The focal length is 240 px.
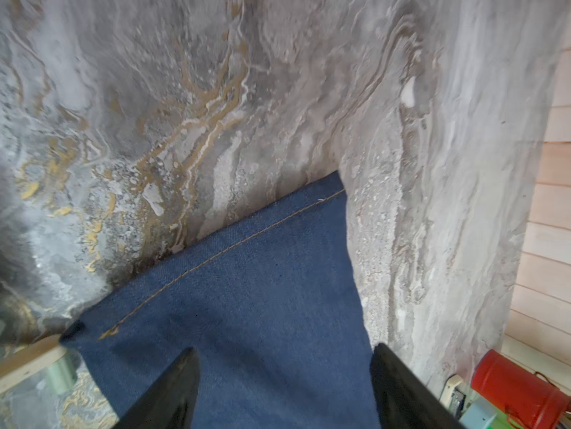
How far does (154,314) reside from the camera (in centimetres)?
12.7

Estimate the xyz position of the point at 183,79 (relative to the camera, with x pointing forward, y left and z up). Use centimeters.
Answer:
(12.1, 5.1, 6.3)

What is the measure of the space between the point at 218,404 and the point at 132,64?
0.193 m

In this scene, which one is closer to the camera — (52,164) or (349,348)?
(52,164)

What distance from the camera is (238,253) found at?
0.148 m

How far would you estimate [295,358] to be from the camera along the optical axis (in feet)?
0.667

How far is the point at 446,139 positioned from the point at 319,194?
165 mm

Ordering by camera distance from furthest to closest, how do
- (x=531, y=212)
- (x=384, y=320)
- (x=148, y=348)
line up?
(x=531, y=212) → (x=384, y=320) → (x=148, y=348)

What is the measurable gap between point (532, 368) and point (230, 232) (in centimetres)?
77.9

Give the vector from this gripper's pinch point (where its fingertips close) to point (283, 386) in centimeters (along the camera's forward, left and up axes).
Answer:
(10.1, 0.1, -8.0)

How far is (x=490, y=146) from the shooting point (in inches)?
11.18

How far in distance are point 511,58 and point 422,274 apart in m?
0.237

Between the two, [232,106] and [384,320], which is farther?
[384,320]

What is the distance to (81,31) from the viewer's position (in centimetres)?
10.0

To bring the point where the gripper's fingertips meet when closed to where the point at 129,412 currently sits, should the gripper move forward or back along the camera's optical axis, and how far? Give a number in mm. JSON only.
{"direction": "back", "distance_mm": 31}

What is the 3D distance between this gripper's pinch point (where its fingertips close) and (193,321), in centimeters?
7.3

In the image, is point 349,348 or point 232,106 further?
point 349,348

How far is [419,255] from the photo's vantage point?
266mm

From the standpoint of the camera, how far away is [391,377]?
7.6cm

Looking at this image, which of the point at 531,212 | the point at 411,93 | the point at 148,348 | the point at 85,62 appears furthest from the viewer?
the point at 531,212

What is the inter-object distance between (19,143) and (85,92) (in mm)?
32

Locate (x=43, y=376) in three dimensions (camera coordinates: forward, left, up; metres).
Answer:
(0.121, 0.124, -0.077)

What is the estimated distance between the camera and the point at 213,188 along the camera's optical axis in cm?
14.0

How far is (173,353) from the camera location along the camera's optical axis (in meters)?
0.137

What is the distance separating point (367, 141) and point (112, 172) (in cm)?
16.7

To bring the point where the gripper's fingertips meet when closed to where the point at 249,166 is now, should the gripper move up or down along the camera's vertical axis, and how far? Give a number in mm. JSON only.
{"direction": "up", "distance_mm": 79}

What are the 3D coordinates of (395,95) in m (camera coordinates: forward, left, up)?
(0.192, -0.088, 0.088)
